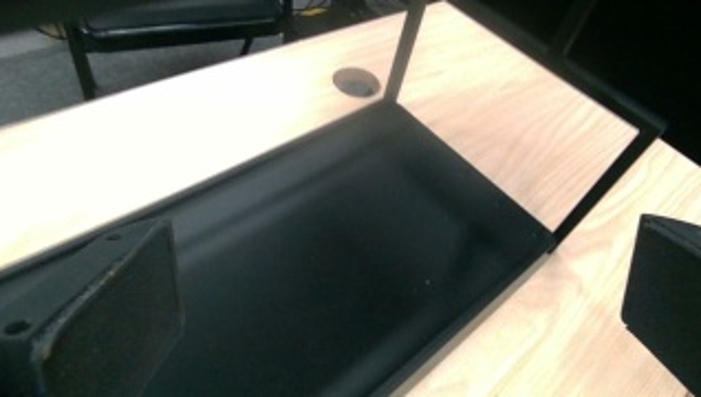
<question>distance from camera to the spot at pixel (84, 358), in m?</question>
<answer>Roughly 0.063 meters from the viewpoint.</answer>
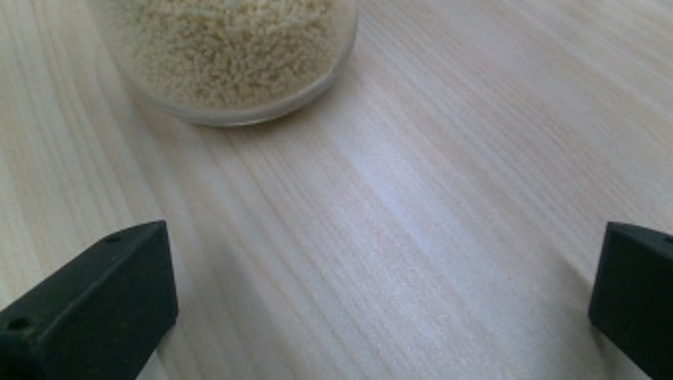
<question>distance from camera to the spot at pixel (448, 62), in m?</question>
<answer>Roughly 0.103 meters from the viewpoint.</answer>
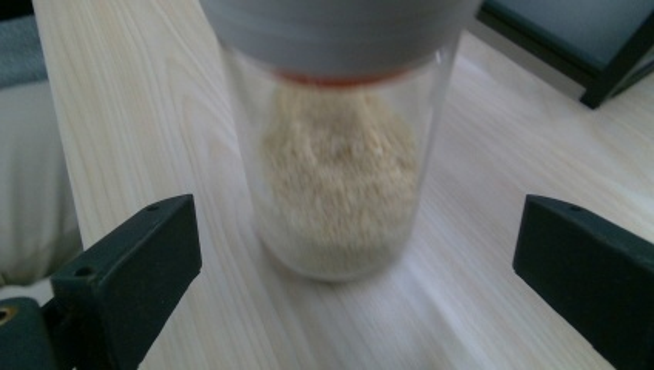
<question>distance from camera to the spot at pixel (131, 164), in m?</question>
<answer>Roughly 0.132 meters from the viewpoint.</answer>
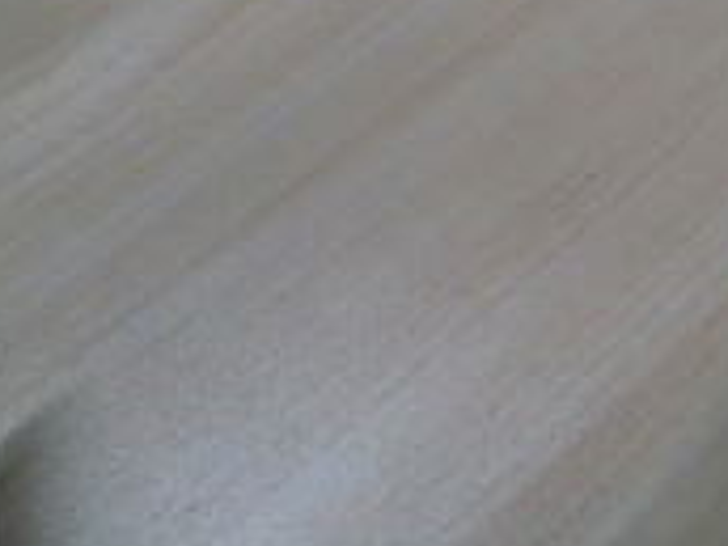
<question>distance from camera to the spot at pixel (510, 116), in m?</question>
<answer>Roughly 0.132 meters from the viewpoint.</answer>
